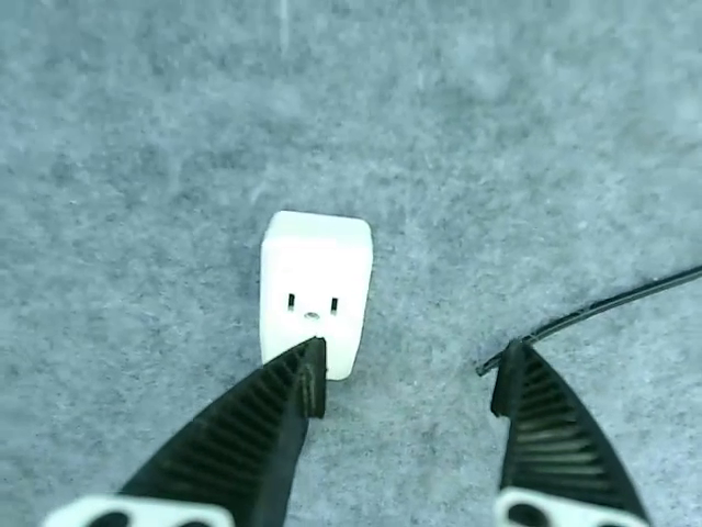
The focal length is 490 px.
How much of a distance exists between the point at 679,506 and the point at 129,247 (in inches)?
9.56

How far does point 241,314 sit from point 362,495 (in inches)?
3.96

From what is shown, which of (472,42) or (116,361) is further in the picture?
(116,361)

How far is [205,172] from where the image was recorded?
0.137 m

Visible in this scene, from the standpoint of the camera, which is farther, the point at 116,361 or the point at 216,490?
the point at 116,361

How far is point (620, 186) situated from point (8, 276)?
0.606 ft

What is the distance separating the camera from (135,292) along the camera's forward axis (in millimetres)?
157

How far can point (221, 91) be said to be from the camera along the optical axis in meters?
0.127

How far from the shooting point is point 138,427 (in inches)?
7.32

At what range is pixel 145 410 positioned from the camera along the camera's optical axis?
0.182 meters

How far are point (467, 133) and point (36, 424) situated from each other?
0.185 metres

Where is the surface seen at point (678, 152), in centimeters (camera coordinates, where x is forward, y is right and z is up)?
(13.6, 8.6, 3.1)

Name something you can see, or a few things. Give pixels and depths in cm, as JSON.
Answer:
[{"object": "grey carpet", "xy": [132, 132], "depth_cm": 13.1}, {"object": "white outlet socket", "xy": [316, 288], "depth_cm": 13.4}]

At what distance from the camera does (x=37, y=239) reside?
5.80 inches

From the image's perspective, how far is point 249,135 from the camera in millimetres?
133

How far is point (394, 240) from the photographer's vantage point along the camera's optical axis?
0.491 feet

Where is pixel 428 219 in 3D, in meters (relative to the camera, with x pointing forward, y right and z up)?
(0.146, 0.019, 0.013)
